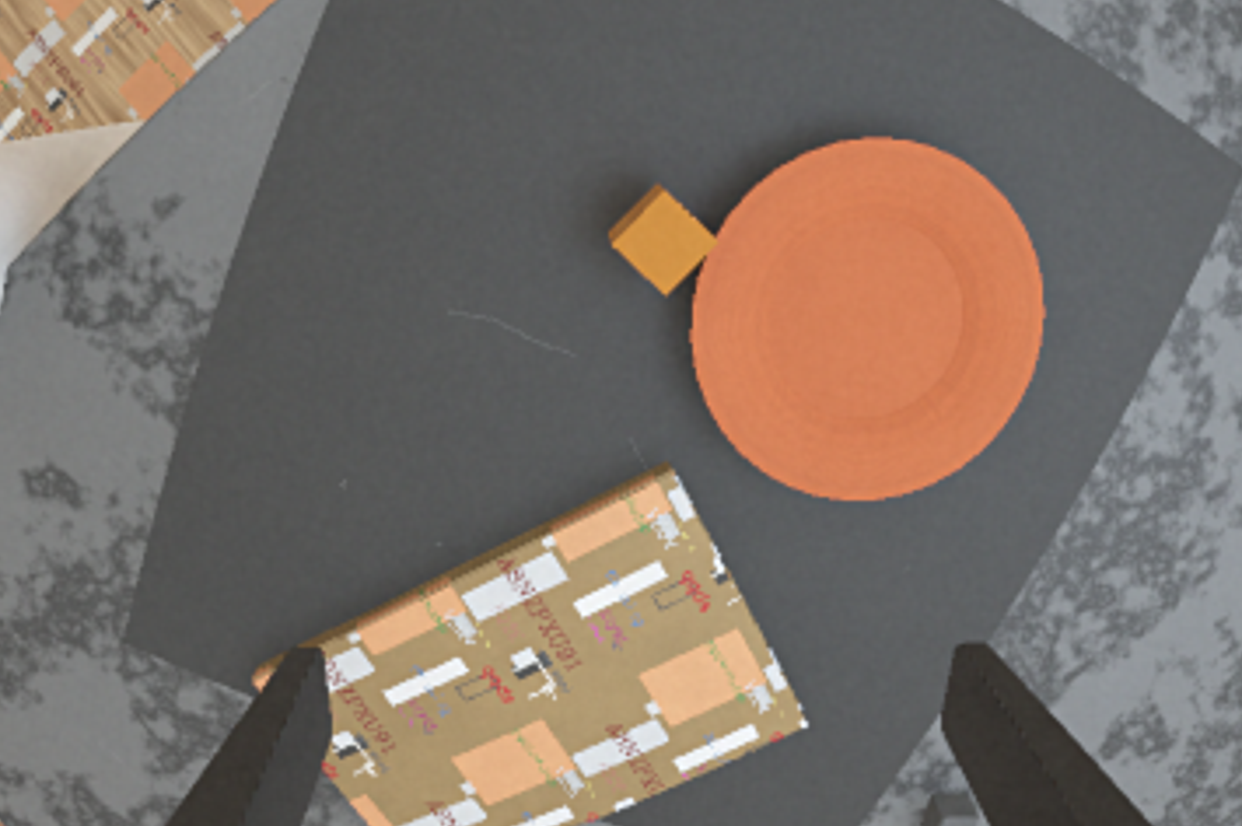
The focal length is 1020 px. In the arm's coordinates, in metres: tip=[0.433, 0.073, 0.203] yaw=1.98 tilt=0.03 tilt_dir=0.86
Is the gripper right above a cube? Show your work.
Cube: at (662, 239)
Where the gripper would land: (589, 293)
Gap right in the picture: about 0.025 m
Gap up in the picture: about 0.024 m
Picture right, in the arm's axes = (cos(yaw), sin(yaw)) = (cos(1.98), sin(1.98)) = (-0.398, 0.917)
Picture up, in the arm's axes = (-sin(yaw), cos(yaw)) = (-0.917, -0.398)
Move = gap right * picture right + gap up * picture up = 0.025 * (-0.398, 0.917) + 0.024 * (-0.917, -0.398) = (-0.032, 0.013) m
New position = tip + move = (0.433, 0.073) + (-0.032, 0.013) = (0.401, 0.086) m
Length of the move = sqrt((-0.032)^2 + 0.013^2) = 0.035 m
Lined up (within 0.02 m)? 0.035 >= 0.02, so no
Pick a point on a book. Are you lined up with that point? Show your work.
Book: at (547, 680)
Where the gripper would land: (589, 293)
Gap right in the picture: about -0.017 m
Gap up in the picture: about -0.162 m
Picture right, in the arm's axes = (cos(yaw), sin(yaw)) = (cos(1.98), sin(1.98)) = (-0.398, 0.917)
Picture up, in the arm's axes = (-sin(yaw), cos(yaw)) = (-0.917, -0.398)
Move = gap right * picture right + gap up * picture up = -0.017 * (-0.398, 0.917) + (-0.162) * (-0.917, -0.398) = (0.155, 0.049) m
New position = tip + move = (0.433, 0.073) + (0.155, 0.049) = (0.588, 0.122) m
Length of the move = sqrt(0.155^2 + 0.049^2) = 0.163 m
Lined up (within 0.02 m)? 0.163 >= 0.02, so no
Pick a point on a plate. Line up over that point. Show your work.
Plate: at (865, 320)
Where the gripper would land: (589, 293)
Gap right in the picture: about 0.107 m
Gap up in the picture: about -0.008 m
Picture right, in the arm's axes = (cos(yaw), sin(yaw)) = (cos(1.98), sin(1.98)) = (-0.398, 0.917)
Picture up, in the arm's axes = (-sin(yaw), cos(yaw)) = (-0.917, -0.398)
Move = gap right * picture right + gap up * picture up = 0.107 * (-0.398, 0.917) + (-0.008) * (-0.917, -0.398) = (-0.035, 0.101) m
New position = tip + move = (0.433, 0.073) + (-0.035, 0.101) = (0.398, 0.174) m
Length of the move = sqrt((-0.035)^2 + 0.101^2) = 0.107 m
Lined up already (within 0.02 m)? 0.107 >= 0.02, so no
